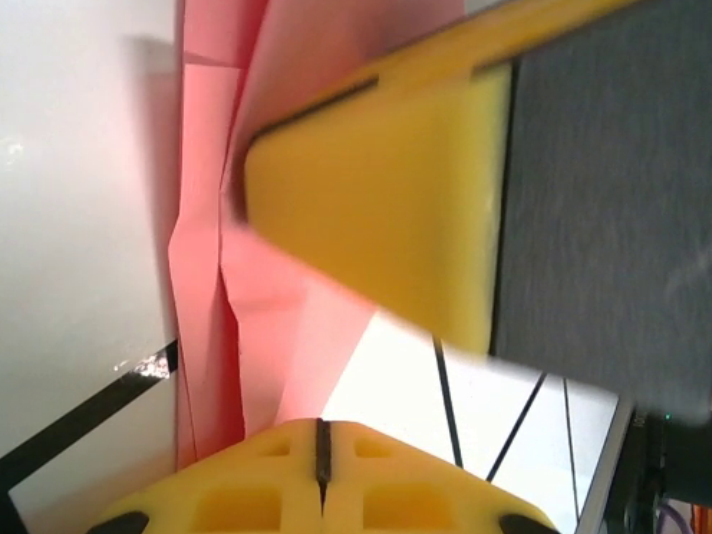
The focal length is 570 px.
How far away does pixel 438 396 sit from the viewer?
15.0cm

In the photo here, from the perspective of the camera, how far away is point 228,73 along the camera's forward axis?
0.273 ft

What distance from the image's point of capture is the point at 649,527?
37.5 centimetres

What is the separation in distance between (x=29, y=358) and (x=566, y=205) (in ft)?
0.21

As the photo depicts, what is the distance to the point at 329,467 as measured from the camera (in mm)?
76

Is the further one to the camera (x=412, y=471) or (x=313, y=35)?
(x=313, y=35)

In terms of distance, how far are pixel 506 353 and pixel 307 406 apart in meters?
0.04

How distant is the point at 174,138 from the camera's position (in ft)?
0.25

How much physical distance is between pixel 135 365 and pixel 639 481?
38.2cm

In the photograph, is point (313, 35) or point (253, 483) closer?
point (253, 483)

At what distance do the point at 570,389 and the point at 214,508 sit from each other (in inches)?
8.69

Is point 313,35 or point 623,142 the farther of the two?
point 313,35

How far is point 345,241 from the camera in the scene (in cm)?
7.5

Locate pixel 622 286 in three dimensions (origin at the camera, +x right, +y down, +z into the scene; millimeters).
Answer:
(32, 2, 71)

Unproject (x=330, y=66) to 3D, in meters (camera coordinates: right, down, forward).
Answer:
(-0.005, -0.037, 0.102)

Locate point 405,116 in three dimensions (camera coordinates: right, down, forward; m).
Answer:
(0.006, -0.017, 0.064)

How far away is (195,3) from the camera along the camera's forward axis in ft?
0.26

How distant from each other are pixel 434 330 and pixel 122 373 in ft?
0.13

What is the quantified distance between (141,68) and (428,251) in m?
0.04

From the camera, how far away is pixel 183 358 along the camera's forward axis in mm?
80

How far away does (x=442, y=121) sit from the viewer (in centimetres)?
6.2
